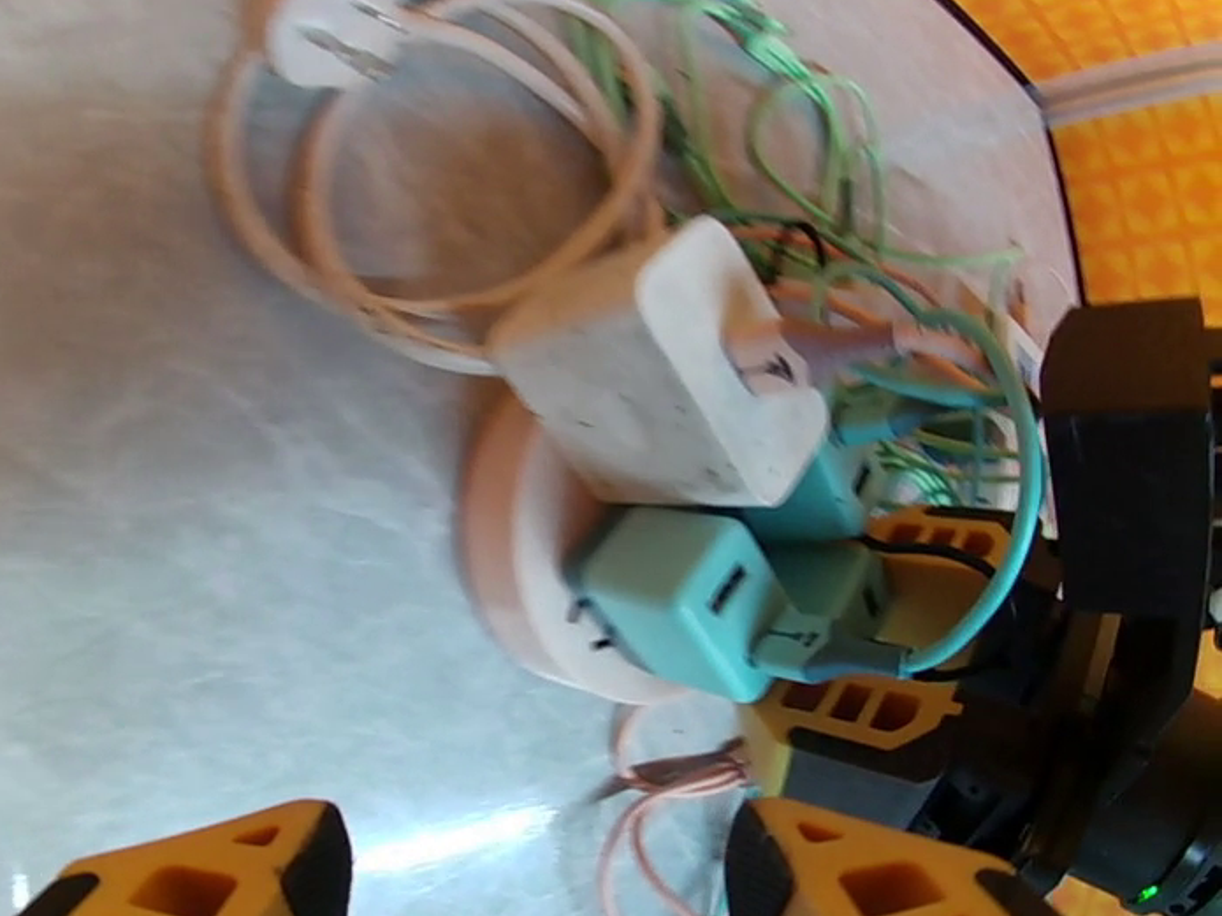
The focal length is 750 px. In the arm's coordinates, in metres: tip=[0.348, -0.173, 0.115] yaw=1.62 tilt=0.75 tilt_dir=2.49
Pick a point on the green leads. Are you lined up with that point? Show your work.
Green leads: pixel (774, 55)
Going straight down, the gripper lands at: (320, 668)
Offset right in the image: about 0.179 m
Offset up in the image: about 0.236 m
Image right, in the arm's axes = (cos(yaw), sin(yaw)) = (cos(1.62), sin(1.62)) = (-0.049, 0.999)
Image up, in the arm's axes = (-sin(yaw), cos(yaw)) = (-0.999, -0.049)
Move = offset right * image right + offset up * image up = 0.179 * (-0.049, 0.999) + 0.236 * (-0.999, -0.049) = (-0.245, 0.167) m
New position = tip + move = (0.348, -0.173) + (-0.245, 0.167) = (0.103, -0.006) m
Distance to move = sqrt((-0.245)^2 + 0.167^2) = 0.297 m
Lined up (within 0.02 m)? 0.297 >= 0.02, so no
